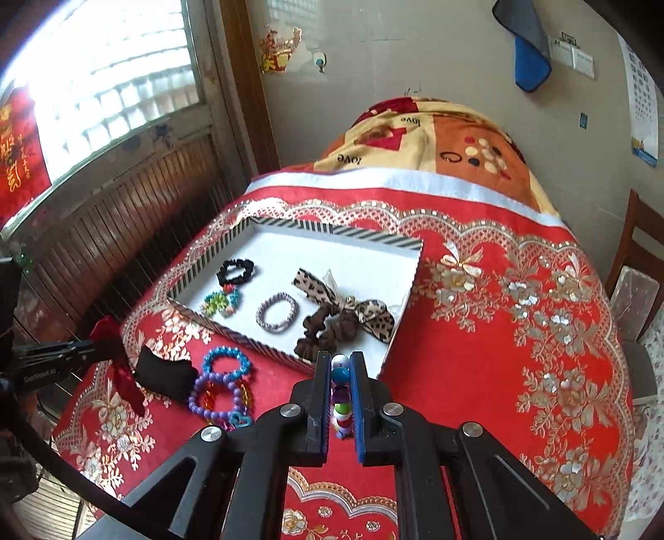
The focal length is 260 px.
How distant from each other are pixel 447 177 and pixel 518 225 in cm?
15.6

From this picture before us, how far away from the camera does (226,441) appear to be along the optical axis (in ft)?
0.212

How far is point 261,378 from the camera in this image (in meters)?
0.266

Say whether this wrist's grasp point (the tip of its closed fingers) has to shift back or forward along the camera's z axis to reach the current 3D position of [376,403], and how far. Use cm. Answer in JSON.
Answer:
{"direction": "back", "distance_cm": 4.4}

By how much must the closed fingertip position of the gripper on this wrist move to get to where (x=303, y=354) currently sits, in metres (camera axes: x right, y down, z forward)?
(-0.034, 0.027, 0.139)

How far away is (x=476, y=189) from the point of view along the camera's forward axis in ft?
1.267

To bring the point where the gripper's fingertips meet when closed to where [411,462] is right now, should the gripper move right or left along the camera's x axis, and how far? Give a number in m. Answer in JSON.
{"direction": "right", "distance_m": 0.020}

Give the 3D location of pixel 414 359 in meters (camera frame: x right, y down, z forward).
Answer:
(0.087, 0.070, 0.262)

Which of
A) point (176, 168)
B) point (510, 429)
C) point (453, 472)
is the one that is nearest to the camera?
point (453, 472)

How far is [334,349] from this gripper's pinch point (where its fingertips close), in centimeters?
14.6

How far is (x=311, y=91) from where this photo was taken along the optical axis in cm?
60.9

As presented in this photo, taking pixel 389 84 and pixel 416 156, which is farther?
pixel 389 84

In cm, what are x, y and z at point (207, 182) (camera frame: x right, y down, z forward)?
(-37.0, -32.8, 62.9)

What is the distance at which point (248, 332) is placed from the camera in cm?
31.2

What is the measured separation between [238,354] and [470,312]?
0.953 feet

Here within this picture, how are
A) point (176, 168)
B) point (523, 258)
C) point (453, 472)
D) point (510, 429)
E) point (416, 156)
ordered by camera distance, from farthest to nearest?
point (176, 168)
point (416, 156)
point (523, 258)
point (510, 429)
point (453, 472)

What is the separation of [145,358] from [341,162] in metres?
0.508

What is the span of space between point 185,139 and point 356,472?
2.517 ft

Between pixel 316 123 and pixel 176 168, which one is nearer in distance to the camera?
pixel 176 168

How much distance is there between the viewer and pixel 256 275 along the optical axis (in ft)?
1.269

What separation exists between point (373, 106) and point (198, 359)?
28.80 inches

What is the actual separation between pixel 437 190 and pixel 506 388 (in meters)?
0.346

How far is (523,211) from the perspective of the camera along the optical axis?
0.363m

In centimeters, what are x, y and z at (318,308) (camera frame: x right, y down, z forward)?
(-2.0, 1.8, 32.5)

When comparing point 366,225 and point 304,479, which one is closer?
point 304,479

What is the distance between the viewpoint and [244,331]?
313mm

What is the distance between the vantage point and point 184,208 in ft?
1.915
